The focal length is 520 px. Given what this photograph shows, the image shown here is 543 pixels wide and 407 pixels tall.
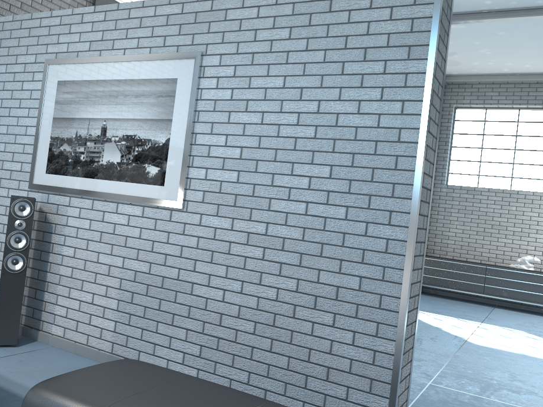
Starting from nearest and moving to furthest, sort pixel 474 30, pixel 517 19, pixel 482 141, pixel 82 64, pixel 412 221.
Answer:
pixel 412 221 < pixel 82 64 < pixel 517 19 < pixel 474 30 < pixel 482 141

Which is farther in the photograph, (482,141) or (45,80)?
(482,141)

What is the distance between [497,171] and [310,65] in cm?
751

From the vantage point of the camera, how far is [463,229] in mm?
9426

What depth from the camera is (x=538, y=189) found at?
908 cm

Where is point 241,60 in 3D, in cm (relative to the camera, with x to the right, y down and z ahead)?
(-18, -88, 318)

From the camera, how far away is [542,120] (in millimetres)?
9116

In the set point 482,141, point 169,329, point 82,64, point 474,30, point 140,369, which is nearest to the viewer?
point 140,369

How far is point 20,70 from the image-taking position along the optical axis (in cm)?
417

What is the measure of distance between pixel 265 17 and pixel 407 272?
1.70 meters

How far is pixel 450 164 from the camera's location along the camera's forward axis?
9.79m

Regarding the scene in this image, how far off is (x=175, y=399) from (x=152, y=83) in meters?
2.14

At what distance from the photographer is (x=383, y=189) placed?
2.71 m

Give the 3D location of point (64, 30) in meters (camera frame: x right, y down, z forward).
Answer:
(-1.58, -1.32, 3.96)

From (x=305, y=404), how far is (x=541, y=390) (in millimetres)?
2379

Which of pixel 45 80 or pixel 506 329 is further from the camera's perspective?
pixel 506 329

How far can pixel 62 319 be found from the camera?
3754 mm

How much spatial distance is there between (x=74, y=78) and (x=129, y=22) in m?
0.61

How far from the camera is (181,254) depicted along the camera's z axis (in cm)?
329

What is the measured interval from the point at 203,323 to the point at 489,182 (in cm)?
773

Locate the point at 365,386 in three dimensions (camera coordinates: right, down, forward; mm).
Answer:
(483, 936, 2688)

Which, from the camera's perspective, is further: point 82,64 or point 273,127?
point 82,64

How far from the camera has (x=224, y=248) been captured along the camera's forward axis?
315 centimetres
